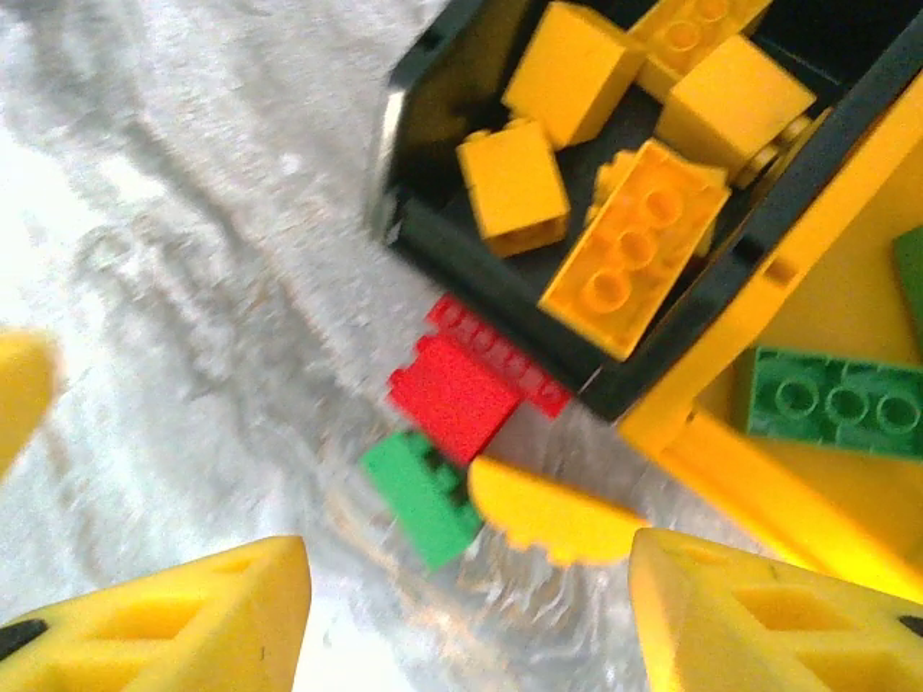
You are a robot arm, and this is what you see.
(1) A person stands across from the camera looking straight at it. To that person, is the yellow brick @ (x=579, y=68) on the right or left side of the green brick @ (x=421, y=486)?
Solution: Left.
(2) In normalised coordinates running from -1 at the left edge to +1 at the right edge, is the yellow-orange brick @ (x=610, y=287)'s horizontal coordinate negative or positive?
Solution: Positive.
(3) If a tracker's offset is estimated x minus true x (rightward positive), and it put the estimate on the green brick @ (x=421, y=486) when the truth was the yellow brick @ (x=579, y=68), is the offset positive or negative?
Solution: Negative.
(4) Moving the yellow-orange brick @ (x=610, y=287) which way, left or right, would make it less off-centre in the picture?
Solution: Left.
